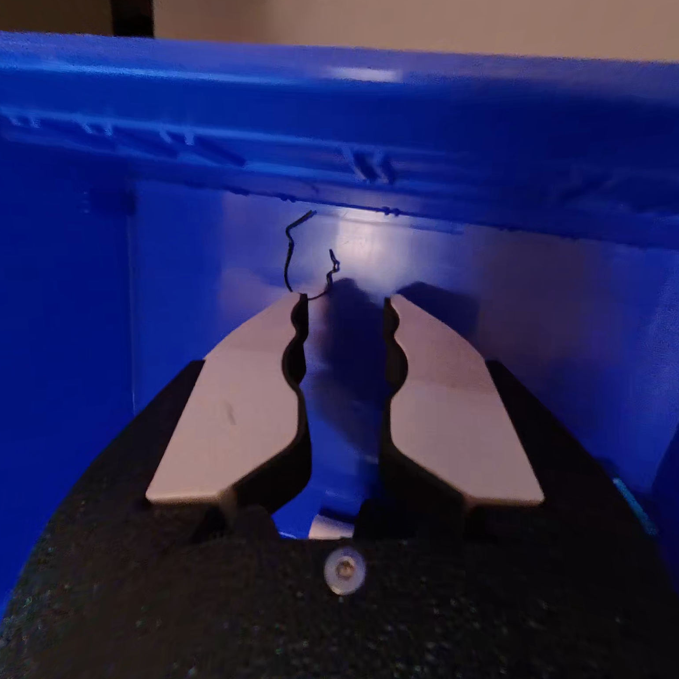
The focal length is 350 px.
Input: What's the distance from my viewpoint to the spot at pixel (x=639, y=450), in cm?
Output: Somewhere near 14.8 cm.
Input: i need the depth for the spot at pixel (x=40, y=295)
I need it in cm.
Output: About 14.9 cm from the camera.
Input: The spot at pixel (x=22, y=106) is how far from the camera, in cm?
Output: Around 8.6 cm.
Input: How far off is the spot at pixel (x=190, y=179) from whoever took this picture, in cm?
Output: It's roughly 15.4 cm from the lens.
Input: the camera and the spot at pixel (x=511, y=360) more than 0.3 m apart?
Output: no
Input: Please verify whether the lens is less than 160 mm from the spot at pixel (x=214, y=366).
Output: yes
